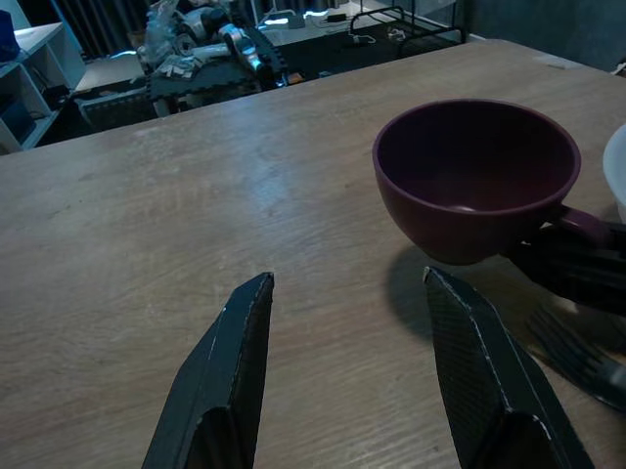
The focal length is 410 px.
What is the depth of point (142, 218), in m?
0.33
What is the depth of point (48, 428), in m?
0.20
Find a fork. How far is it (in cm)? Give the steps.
Position in the image: (574, 352)
Edges: (567, 379), (591, 345)
Apparent span = sqrt((591 - 567)**2 + (379 - 345)**2) = 42 px
Real span ~ 1.9 cm
Distance = focal length * real span / apparent span = 410 * 1.9 / 42 = 18.5 cm
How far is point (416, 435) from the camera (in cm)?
16.9
